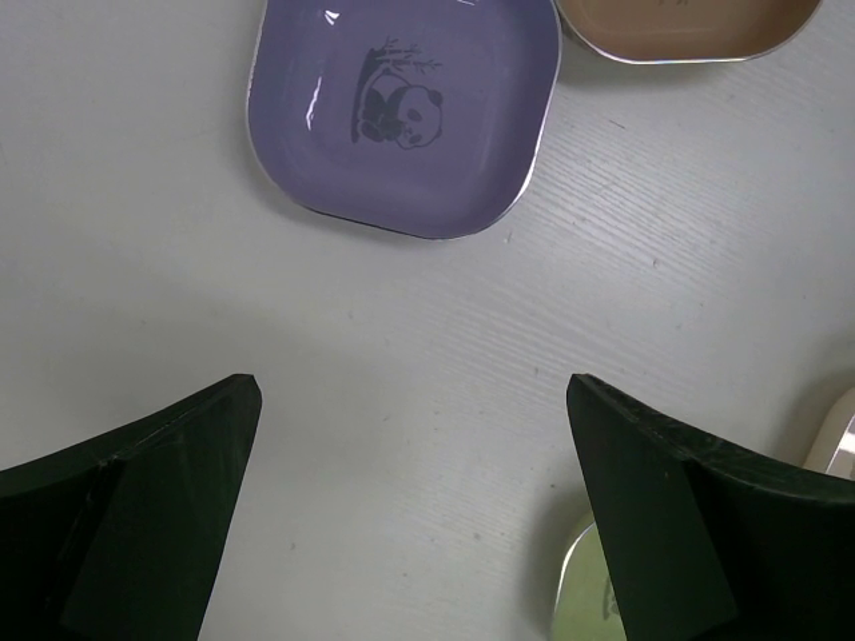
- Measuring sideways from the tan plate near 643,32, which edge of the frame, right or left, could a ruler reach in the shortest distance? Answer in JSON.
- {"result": "right"}
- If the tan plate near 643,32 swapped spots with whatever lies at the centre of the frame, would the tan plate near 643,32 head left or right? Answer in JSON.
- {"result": "left"}
